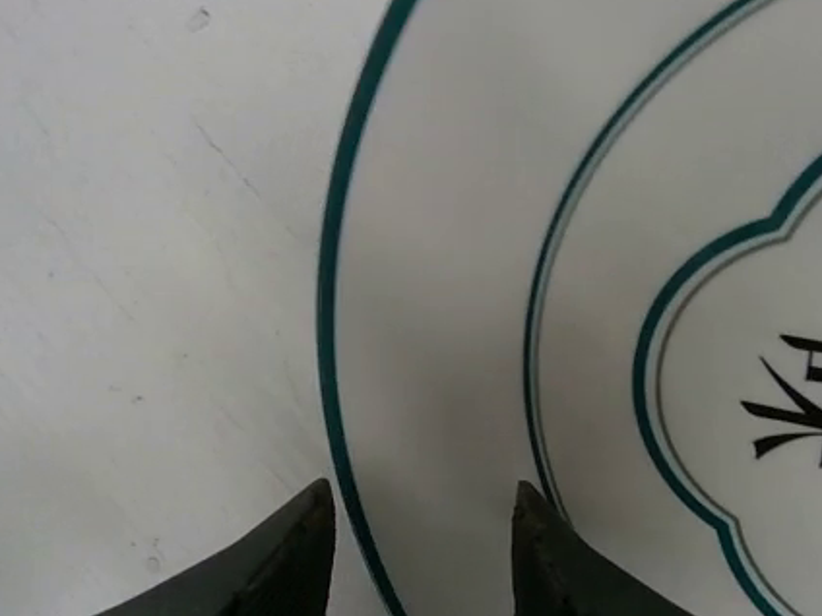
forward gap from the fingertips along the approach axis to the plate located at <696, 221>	1 inch.
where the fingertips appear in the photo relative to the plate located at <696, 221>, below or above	Below.
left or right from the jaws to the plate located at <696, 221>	Right.
